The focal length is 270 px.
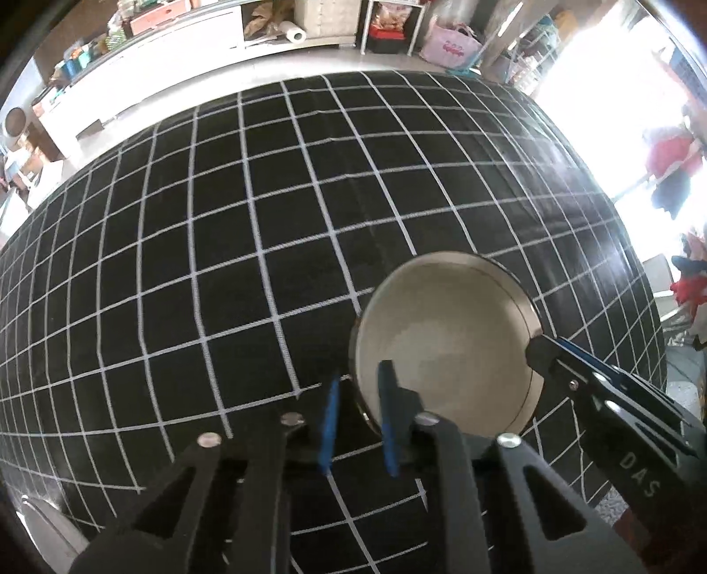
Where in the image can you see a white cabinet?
[177,49]

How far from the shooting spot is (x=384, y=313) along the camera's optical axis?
0.123 metres

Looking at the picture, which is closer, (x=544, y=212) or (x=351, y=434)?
(x=351, y=434)

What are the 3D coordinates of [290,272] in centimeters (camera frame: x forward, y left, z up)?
(16.9, 4.3, 1.5)

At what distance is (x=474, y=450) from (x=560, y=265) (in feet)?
0.729

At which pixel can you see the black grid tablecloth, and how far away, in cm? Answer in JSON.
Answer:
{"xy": [265, 221], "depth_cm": 17.7}

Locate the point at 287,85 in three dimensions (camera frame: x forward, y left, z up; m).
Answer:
(0.227, 0.079, 0.235)

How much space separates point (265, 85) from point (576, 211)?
1.282 ft

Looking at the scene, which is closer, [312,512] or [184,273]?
[312,512]

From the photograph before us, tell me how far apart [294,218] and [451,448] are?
16.8 cm

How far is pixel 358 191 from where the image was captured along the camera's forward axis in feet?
0.633

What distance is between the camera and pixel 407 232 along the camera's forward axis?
0.188 meters

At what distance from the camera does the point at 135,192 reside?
171 millimetres

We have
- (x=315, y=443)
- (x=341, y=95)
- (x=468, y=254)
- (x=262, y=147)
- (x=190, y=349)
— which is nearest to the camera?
(x=315, y=443)

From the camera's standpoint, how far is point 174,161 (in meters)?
0.184

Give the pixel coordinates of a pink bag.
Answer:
[451,44]

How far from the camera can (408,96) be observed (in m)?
0.243

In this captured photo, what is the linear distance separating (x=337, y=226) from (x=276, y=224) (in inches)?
1.68

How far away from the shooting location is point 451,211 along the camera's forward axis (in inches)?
7.84

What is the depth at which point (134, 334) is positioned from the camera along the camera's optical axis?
142 millimetres
